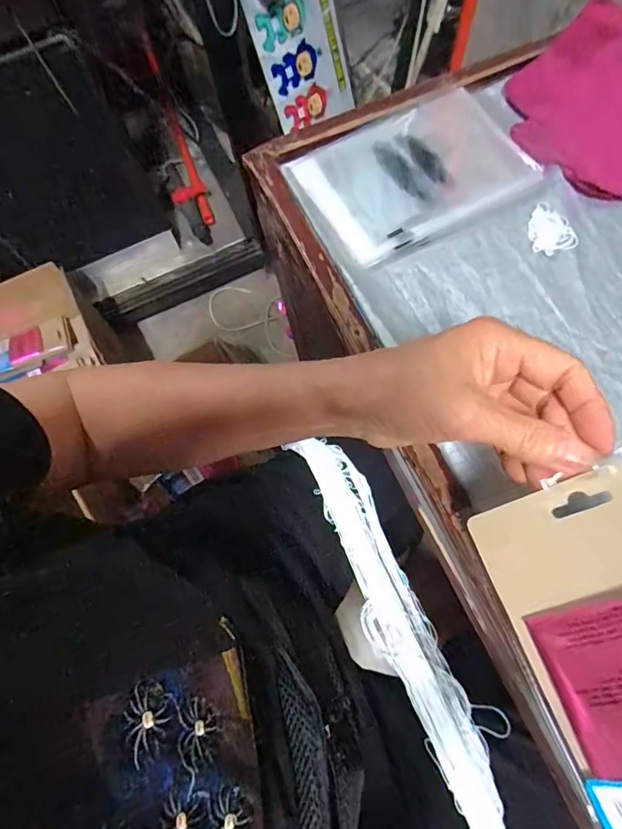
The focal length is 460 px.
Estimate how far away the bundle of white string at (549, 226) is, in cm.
39.7
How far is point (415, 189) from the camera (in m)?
0.408
